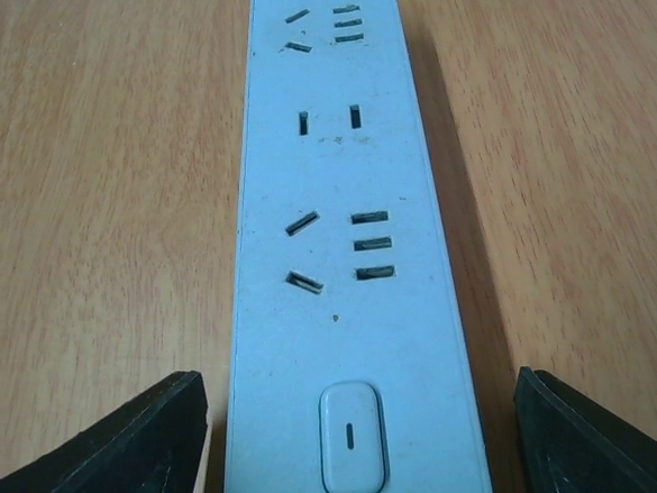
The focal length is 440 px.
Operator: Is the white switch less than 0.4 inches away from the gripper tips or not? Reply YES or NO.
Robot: NO
